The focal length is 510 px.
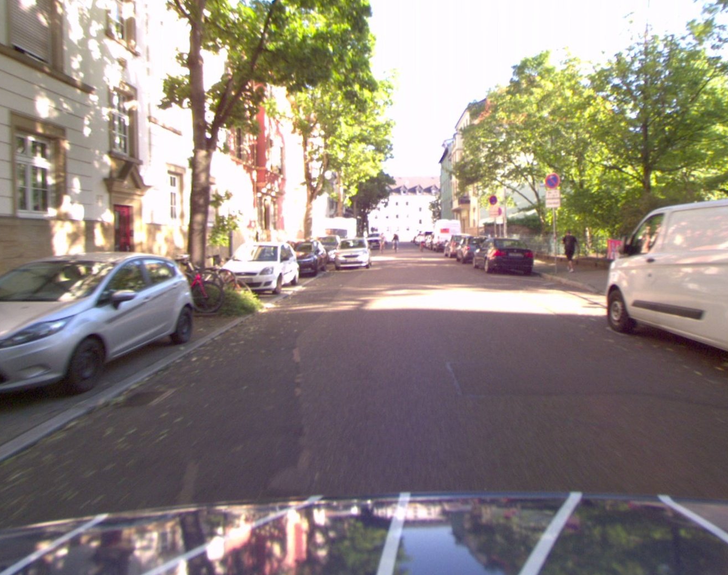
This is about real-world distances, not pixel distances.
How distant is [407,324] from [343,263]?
14.2 m

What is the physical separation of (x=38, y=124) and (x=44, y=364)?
7.33m

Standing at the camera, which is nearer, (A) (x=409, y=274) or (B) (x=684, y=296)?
(B) (x=684, y=296)

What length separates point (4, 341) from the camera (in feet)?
17.3

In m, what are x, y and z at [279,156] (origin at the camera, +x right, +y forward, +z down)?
(-4.67, 28.37, -7.46)

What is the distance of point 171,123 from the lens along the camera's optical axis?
1674 cm

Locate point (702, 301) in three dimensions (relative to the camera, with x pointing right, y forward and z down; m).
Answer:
(3.84, 5.45, 0.17)

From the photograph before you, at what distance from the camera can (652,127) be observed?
58.6 feet

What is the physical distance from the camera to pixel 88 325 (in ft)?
19.4

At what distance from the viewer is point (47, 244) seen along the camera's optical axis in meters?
10.7

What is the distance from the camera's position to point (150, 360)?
7.79 m

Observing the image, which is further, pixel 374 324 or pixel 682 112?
pixel 682 112

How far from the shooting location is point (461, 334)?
27.3ft

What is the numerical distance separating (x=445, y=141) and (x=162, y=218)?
6636 centimetres

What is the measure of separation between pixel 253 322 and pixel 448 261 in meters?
18.3

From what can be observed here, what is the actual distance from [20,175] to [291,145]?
2526cm

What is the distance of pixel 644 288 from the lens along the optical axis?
268 inches

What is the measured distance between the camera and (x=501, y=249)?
1840 centimetres

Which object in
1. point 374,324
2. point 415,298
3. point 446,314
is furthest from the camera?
point 415,298

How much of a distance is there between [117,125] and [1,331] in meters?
9.40

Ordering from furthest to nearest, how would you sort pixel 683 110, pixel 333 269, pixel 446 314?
1. pixel 333 269
2. pixel 683 110
3. pixel 446 314

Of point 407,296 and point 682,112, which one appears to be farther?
point 682,112

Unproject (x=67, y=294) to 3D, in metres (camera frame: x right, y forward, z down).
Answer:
(-3.98, 7.26, 0.06)
